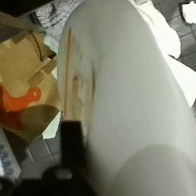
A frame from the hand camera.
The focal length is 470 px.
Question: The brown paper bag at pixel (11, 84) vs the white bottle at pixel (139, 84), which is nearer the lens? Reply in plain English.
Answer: The nearer to the camera, of the brown paper bag at pixel (11, 84) and the white bottle at pixel (139, 84), is the white bottle.

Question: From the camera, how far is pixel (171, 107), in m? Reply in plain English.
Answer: Measured from the camera, pixel (171, 107) is 0.152 metres away.

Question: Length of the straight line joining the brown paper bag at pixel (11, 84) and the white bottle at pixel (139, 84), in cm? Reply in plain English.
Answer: Measured in 3D, the distance from the brown paper bag at pixel (11, 84) to the white bottle at pixel (139, 84) is 83.8 centimetres.

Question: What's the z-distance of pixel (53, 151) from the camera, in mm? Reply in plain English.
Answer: The depth of pixel (53, 151) is 1315 millimetres.

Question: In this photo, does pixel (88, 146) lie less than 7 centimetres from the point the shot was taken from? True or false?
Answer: False

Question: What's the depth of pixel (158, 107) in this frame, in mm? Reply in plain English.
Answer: Relative to the camera, pixel (158, 107) sits at a depth of 150 millimetres.

